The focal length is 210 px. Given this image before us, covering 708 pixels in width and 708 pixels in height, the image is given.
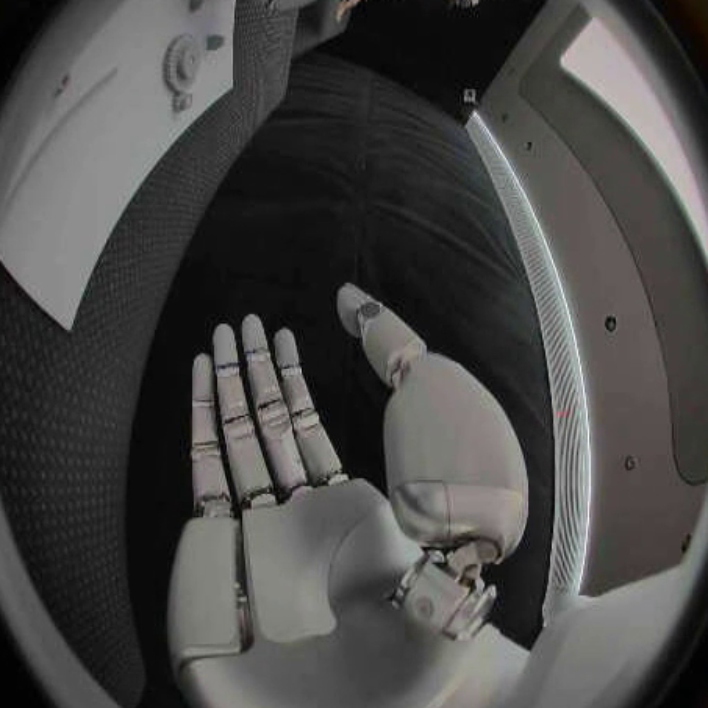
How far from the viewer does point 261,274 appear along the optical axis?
597 millimetres

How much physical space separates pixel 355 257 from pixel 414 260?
0.263m

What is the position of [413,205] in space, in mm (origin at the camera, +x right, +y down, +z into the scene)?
(286, -571, 900)

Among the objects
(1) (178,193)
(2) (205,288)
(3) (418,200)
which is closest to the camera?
(1) (178,193)

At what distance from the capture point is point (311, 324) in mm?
619

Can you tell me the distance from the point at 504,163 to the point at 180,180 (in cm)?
210.9

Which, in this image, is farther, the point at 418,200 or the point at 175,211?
the point at 418,200

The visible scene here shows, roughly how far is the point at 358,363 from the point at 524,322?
3.628ft

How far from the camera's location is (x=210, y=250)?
1.788 ft

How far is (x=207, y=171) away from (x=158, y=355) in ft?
1.203

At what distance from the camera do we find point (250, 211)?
24.60 inches

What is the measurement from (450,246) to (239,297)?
3.067 ft

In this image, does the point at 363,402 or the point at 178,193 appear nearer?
the point at 178,193

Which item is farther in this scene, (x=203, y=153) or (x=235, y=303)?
(x=235, y=303)

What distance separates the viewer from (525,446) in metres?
0.805

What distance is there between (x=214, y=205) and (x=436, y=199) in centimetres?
105.5

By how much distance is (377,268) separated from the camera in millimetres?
742

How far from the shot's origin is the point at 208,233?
55.6 cm

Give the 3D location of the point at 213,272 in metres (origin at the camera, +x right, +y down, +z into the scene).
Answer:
(-0.425, -0.200, 0.539)

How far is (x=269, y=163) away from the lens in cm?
69.2

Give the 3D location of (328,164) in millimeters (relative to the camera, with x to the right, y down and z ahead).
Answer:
(-106, -666, 786)

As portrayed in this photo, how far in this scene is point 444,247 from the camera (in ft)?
2.962

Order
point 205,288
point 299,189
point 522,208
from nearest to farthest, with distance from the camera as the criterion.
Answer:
1. point 205,288
2. point 299,189
3. point 522,208
